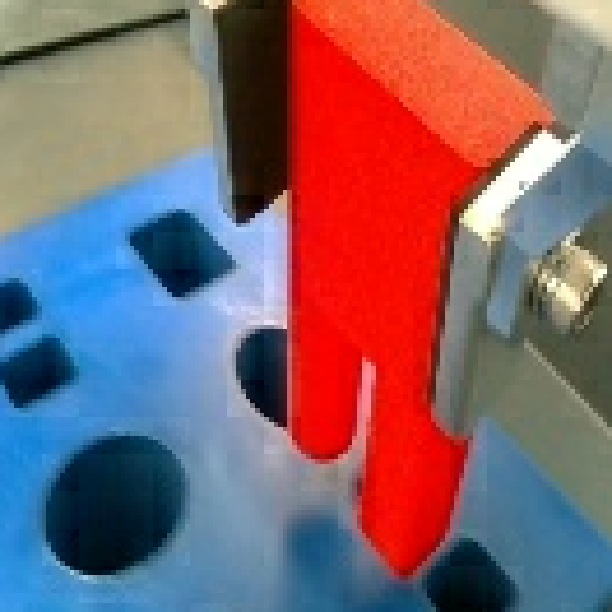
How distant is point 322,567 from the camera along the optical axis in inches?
7.87

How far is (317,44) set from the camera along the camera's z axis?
0.132 metres

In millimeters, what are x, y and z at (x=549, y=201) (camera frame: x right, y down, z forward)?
(34, -11, 101)

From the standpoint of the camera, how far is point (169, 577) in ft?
0.646

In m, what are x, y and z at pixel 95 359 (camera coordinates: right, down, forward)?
(-0.073, 0.014, 0.252)

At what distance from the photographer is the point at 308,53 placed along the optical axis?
0.441 ft

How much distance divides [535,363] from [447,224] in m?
0.229

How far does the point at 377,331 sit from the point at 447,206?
0.034 metres

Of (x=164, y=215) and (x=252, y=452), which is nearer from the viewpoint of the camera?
(x=252, y=452)

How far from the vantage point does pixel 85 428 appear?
0.231 meters

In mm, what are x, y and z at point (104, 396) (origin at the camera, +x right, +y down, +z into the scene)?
(-67, 23, 241)

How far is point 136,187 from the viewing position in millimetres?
320

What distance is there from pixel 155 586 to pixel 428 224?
11.8 cm

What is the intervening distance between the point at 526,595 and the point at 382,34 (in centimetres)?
12.6

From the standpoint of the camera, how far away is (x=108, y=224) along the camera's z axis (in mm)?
302

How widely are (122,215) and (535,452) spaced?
0.611ft

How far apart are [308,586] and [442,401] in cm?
8.7

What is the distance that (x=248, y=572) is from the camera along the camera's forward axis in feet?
0.651

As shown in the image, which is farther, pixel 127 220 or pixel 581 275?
pixel 127 220

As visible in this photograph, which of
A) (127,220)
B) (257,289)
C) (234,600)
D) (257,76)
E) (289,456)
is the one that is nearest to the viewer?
(257,76)

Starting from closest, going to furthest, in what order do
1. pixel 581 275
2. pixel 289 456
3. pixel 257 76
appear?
1. pixel 581 275
2. pixel 257 76
3. pixel 289 456

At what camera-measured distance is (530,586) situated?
197 mm

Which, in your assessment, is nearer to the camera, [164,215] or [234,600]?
[234,600]
